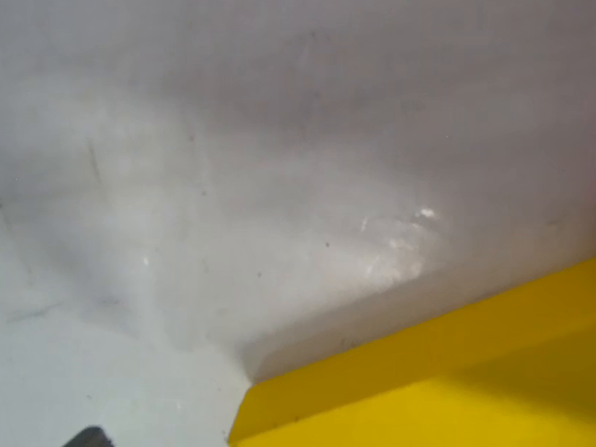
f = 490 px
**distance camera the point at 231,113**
about 8.1 cm

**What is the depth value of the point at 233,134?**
about 8.3 cm

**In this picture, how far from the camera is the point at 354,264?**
about 9.0 cm

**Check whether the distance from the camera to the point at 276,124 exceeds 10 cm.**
no

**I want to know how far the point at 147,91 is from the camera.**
about 8.3 cm

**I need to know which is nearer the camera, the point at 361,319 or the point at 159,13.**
the point at 159,13

